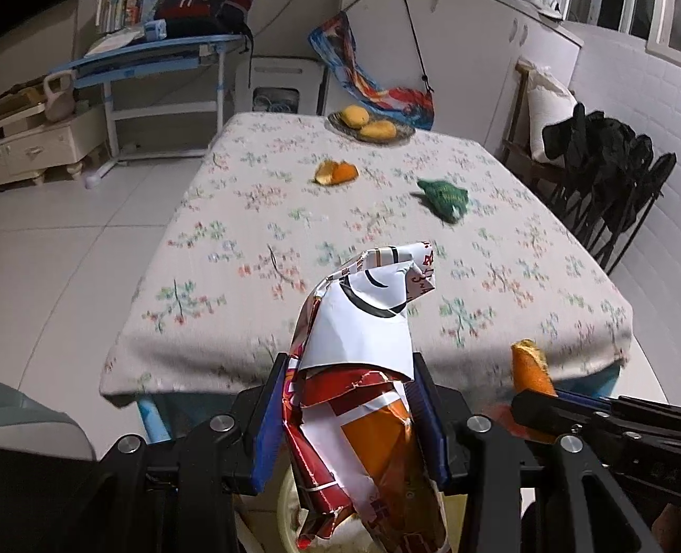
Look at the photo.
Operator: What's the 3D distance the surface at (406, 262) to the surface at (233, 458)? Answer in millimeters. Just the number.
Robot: 90
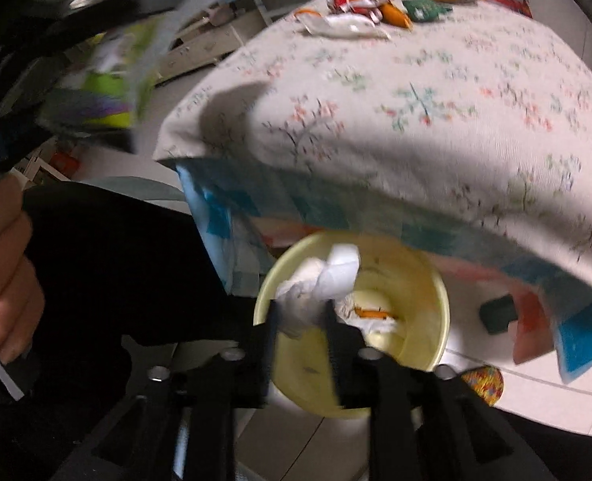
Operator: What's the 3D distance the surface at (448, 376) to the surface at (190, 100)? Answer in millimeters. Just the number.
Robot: 263
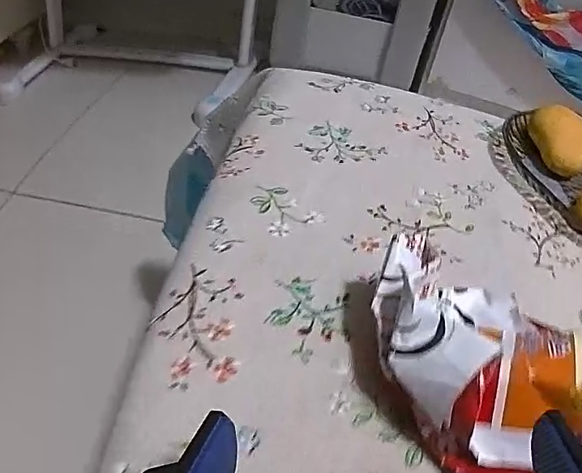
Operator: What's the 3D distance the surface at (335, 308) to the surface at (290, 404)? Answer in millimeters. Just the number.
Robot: 51
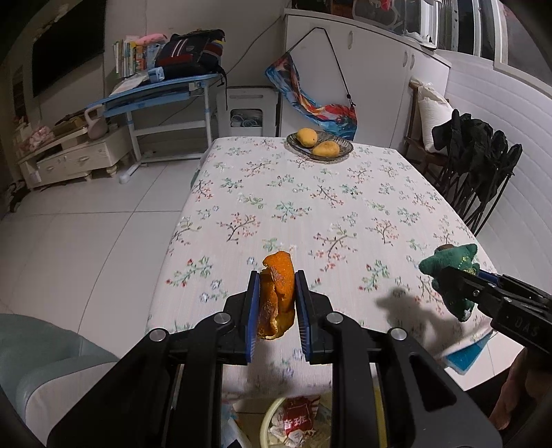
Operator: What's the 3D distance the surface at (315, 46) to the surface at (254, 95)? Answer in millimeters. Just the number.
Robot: 473
